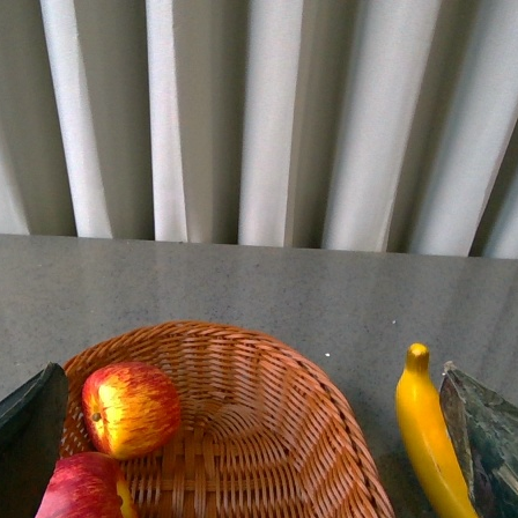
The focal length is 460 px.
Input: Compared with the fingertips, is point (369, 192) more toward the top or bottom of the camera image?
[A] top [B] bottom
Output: A
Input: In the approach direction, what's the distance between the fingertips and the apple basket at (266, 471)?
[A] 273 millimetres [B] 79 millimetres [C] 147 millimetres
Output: C
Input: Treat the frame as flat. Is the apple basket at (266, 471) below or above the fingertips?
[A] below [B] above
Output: A
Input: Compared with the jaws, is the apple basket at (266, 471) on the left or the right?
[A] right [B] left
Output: A
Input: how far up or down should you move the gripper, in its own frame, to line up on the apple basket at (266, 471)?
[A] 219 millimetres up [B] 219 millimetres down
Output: B
